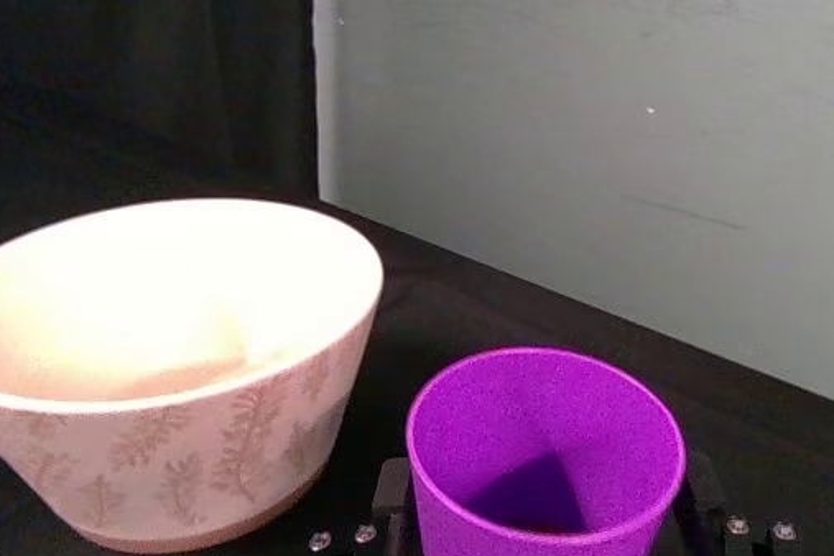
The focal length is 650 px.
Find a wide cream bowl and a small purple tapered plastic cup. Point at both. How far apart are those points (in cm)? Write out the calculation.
Wide cream bowl: at (170, 344), depth ≈ 26.9 cm
Small purple tapered plastic cup: at (546, 458), depth ≈ 16.1 cm
Difference across the image ≈ 15.0 cm
Depth difference = 26.9 − 16.1 = 10.8 cm
Distance = √(difference across the image² + depth difference²) = √(15.0² + 10.8²) = 18.5 cm
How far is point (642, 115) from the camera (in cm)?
63.2
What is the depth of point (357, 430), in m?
0.27
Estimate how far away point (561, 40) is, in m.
0.65
